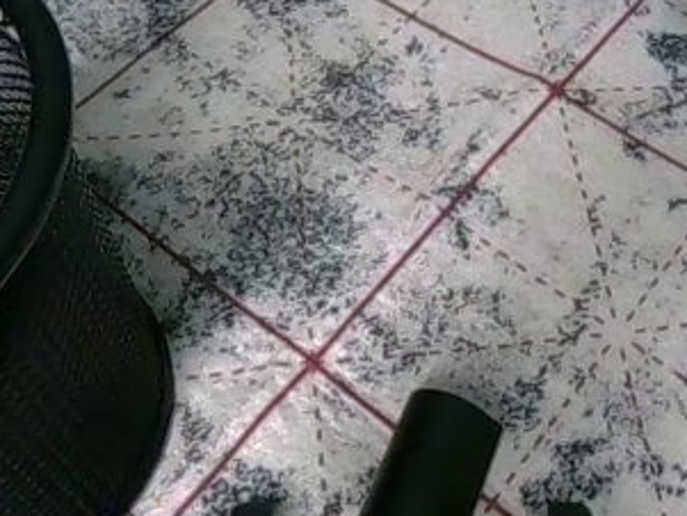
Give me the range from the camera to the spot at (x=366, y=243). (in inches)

8.6in.

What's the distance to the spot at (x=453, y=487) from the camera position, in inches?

6.8in.

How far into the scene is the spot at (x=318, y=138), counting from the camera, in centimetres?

23.4cm.

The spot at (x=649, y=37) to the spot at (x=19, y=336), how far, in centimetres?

19.3cm.

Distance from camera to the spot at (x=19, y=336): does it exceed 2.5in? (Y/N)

Y.

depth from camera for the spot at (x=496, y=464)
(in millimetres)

190mm.

